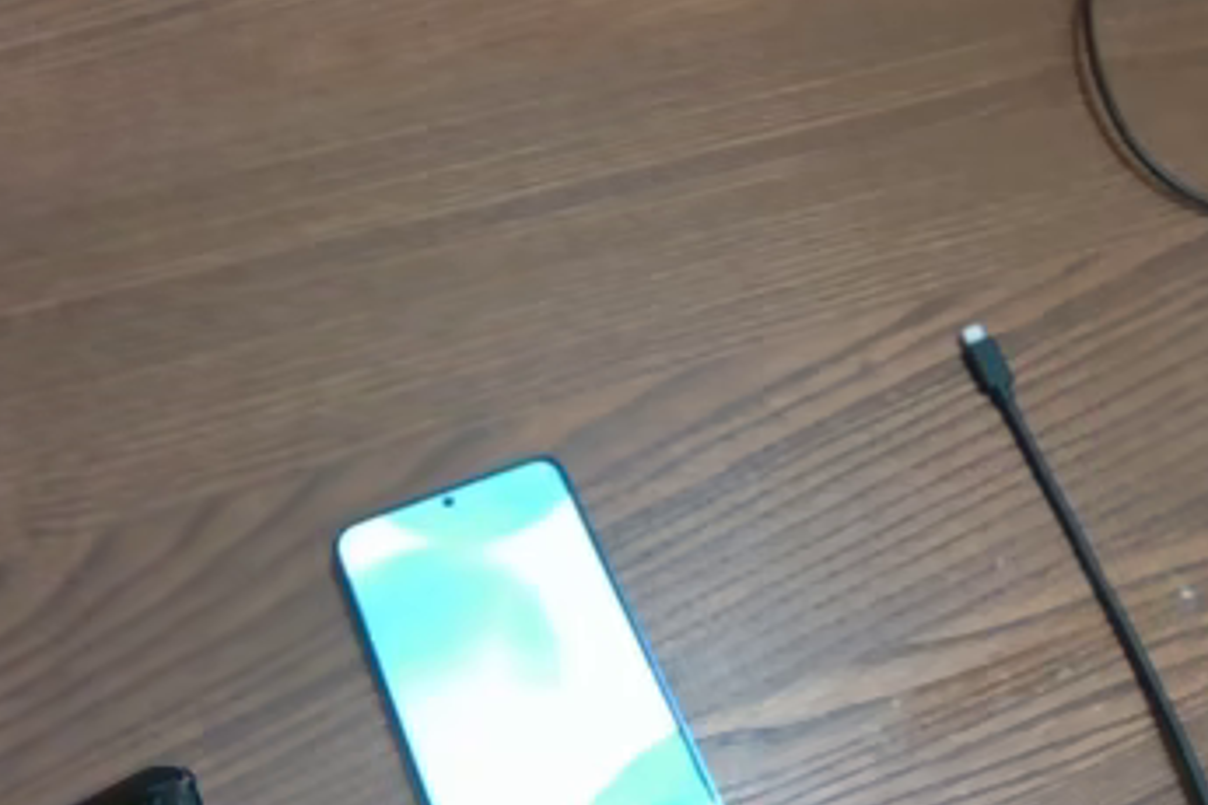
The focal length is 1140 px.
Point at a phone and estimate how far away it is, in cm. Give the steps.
Location: (547, 743)
Endpoints: (419, 793), (671, 696)
Size in pixels = √((671 − 419)² + (793 − 696)²) = 270 px
Physical size ≈ 7.6 cm
Depth = focal length × physical size / size in pixels = 1140 × 7.6 / 270 = 32.1 cm
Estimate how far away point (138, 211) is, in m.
0.407
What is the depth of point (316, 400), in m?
0.382
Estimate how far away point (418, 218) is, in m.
0.425
